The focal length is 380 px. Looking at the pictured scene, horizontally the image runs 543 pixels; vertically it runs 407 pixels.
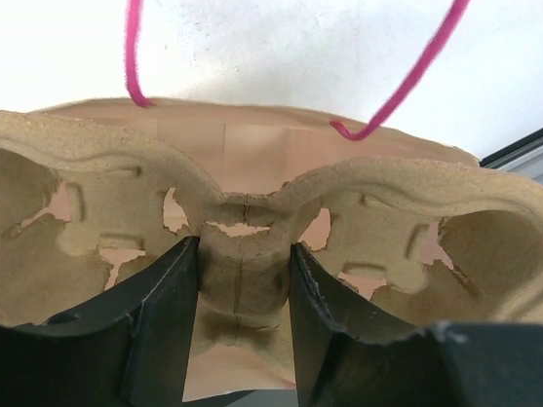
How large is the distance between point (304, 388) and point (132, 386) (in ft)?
0.137

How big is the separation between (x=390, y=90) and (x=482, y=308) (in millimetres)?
343

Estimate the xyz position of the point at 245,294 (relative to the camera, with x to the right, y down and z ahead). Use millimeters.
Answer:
(-9, 32, 135)

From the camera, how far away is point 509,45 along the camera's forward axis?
0.459m

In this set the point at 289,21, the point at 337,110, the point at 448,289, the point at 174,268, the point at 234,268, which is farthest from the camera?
the point at 337,110

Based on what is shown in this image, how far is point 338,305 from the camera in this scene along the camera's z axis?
85 mm

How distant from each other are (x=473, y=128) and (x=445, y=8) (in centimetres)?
14.6

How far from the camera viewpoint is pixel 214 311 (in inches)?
5.65

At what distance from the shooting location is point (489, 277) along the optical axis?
0.140m

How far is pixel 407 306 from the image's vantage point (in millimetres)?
163

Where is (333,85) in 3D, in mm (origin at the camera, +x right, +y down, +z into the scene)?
(67, -128, 416)

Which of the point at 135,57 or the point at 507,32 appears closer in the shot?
the point at 135,57

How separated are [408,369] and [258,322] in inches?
4.56

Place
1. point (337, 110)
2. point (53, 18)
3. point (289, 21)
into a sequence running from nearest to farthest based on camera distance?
point (53, 18) → point (289, 21) → point (337, 110)

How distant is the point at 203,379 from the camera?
0.518ft

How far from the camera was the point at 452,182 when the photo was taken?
0.358ft

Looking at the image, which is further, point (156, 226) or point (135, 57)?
point (135, 57)

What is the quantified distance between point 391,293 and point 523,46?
449 mm

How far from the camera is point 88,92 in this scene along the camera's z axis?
1.165 feet

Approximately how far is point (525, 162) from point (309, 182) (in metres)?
0.524

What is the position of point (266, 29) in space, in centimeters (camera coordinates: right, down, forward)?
(-0.5, -17.4, 38.2)

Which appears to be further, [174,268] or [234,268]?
[234,268]

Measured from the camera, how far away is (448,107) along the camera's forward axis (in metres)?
0.463
